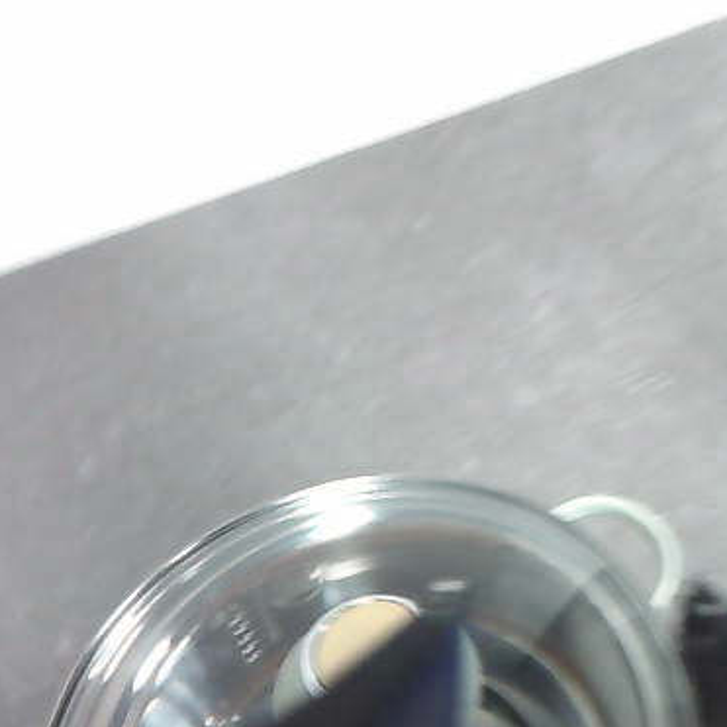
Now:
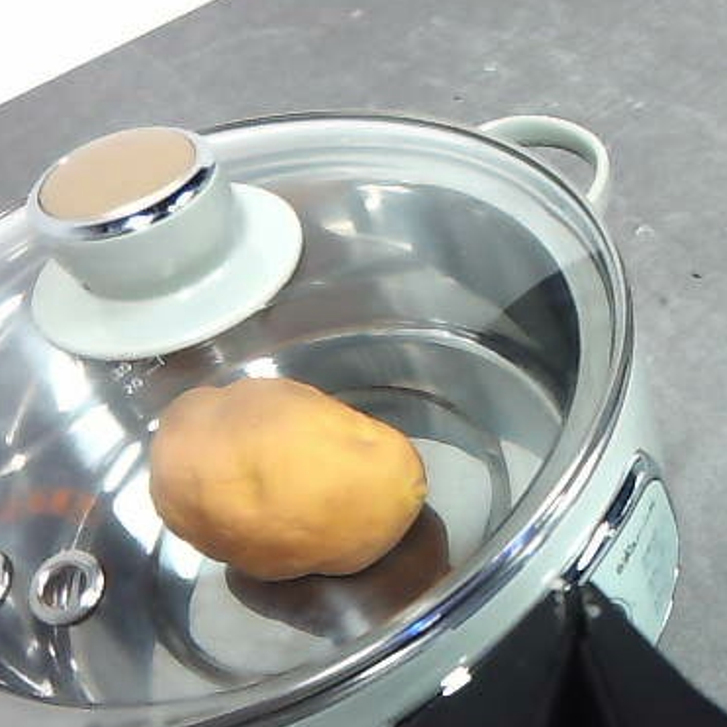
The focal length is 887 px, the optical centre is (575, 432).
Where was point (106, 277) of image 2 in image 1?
hidden
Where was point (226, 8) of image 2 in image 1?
[300, 188]
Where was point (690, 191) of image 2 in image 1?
[700, 487]
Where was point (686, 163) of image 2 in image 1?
[699, 458]
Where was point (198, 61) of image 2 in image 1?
[273, 244]
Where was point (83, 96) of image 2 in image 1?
[160, 257]
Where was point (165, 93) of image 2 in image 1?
[241, 272]
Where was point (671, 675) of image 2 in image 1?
on the gripper
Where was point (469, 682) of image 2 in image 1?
on the gripper
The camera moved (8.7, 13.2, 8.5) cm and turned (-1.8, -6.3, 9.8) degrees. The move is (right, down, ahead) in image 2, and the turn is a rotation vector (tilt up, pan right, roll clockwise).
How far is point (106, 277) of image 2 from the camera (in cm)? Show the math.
Same point in image 1: hidden, so can't triangulate
Depth: about 21.3 cm
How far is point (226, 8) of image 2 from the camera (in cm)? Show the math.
Same point in image 1: (300, 188)
Lens distortion: small
Corrected for the turn = (300, 188) rotated by (1.8, 6.3, -9.8) degrees = (363, 207)
Parallax in y = 207 - 8 = 199 px
Pixels from centre = 207 - 432 = -225 px
Depth = (focal length * move down - pixels from centre * move ahead) / parallax = (887 * 13.2 - (-225) * 8.5) / 199 = (11708.4 - (-1912.5)) / 199 = 13620.9 / 199 = 68.4 cm
